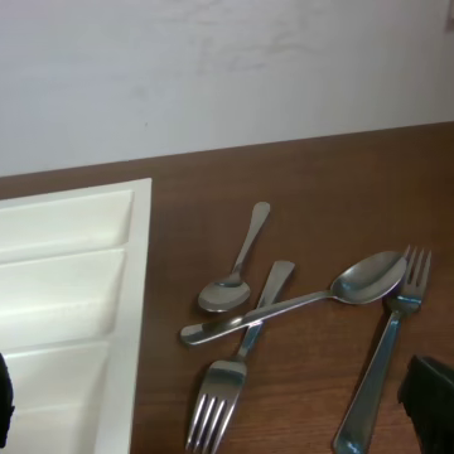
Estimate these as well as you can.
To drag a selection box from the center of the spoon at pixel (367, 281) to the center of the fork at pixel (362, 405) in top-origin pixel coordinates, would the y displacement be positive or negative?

Positive.

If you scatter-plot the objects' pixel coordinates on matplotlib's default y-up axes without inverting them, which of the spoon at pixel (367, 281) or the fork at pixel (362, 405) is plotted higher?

The fork.

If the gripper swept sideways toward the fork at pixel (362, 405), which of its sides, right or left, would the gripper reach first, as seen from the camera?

Left.

